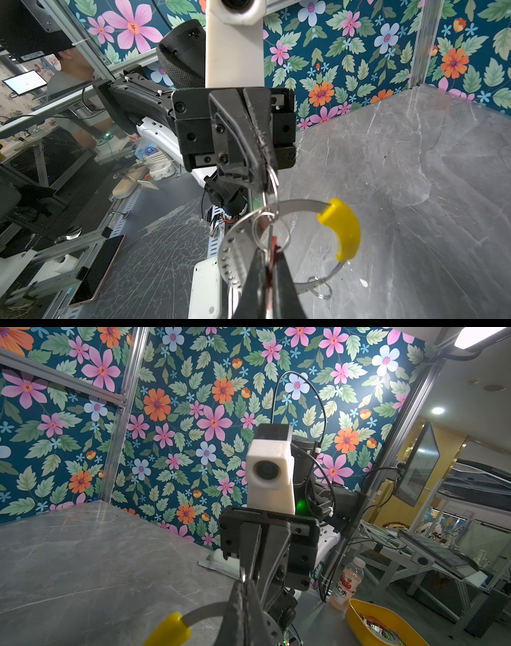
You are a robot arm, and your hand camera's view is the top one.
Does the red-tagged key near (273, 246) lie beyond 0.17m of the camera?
no
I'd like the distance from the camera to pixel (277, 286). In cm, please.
6.6cm
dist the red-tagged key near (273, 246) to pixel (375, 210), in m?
0.401m
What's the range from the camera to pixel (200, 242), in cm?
47.1cm
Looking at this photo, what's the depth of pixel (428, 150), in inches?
18.4in
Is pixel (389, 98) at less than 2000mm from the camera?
yes
